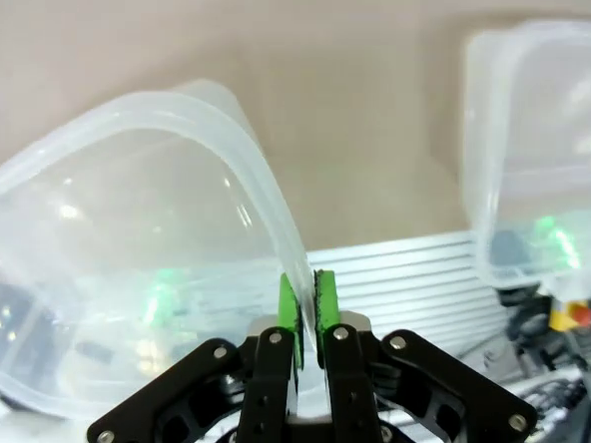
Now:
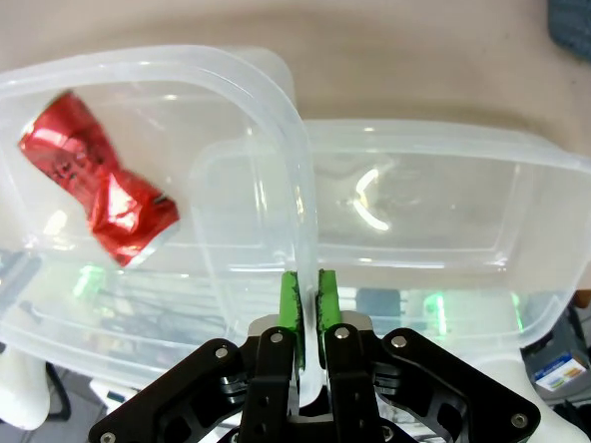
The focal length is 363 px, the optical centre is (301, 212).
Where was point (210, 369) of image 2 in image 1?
on the gripper
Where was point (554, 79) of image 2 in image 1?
out of view
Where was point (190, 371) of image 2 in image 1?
on the gripper
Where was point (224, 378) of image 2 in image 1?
on the gripper
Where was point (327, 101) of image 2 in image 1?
[530, 9]
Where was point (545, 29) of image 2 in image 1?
out of view
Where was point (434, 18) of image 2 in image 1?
out of view
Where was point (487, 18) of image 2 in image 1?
out of view
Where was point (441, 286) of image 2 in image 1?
out of view
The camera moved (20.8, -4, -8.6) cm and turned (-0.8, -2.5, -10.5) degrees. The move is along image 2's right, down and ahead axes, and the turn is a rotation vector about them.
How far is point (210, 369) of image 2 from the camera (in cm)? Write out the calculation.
Match in image 1: it moves with the camera, so can't triangulate
Depth: about 9.3 cm
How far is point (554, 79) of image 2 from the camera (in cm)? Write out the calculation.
Match in image 1: out of view, so can't triangulate
Depth: about 25.2 cm
